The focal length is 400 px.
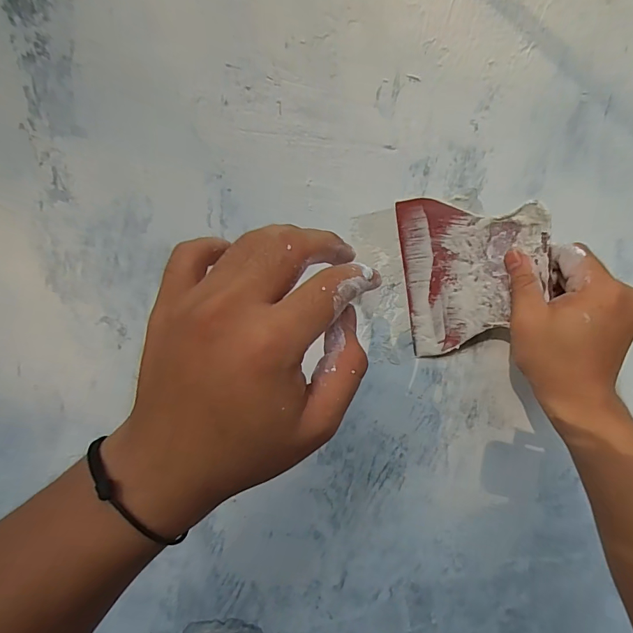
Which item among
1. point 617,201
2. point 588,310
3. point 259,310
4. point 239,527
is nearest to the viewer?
point 259,310

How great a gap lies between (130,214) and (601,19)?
349mm

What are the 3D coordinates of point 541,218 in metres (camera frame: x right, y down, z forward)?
(0.146, -0.061, 0.253)

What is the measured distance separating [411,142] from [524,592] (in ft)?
1.579

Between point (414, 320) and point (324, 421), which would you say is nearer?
point (324, 421)

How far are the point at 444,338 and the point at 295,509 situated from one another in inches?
8.53

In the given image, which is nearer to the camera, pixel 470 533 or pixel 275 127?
pixel 275 127

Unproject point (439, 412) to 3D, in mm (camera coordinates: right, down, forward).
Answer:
(113, 89, 344)

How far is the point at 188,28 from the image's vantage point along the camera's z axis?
0.281m

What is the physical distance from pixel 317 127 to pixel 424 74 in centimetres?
8.0

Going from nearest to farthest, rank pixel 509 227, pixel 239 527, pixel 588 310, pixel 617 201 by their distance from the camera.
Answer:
pixel 588 310 < pixel 509 227 < pixel 617 201 < pixel 239 527

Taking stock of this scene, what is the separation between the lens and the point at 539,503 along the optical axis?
1.219 feet

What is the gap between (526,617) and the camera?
0.412 meters

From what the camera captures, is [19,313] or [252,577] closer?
[19,313]

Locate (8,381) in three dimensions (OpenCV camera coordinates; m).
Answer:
(-0.246, 0.056, 0.343)

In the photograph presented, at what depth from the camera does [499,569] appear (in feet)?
1.295

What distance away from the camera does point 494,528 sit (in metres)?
0.380

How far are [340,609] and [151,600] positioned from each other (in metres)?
0.201

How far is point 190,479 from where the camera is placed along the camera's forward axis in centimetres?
14.7

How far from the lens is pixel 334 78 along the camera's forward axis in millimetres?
287

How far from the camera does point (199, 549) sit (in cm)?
38.5

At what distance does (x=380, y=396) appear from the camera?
0.341m

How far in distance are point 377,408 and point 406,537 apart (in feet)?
0.502
